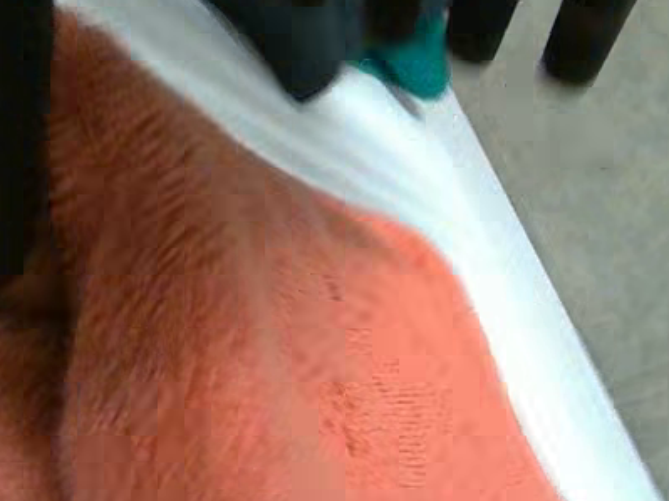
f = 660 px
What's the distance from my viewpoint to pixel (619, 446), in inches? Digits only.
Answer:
21.8
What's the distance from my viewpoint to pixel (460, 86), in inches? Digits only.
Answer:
31.9
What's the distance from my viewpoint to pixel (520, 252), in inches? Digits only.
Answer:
25.3
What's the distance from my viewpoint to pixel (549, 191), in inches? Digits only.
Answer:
28.1
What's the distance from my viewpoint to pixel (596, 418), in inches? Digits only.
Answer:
21.2
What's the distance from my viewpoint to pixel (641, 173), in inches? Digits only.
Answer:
26.1
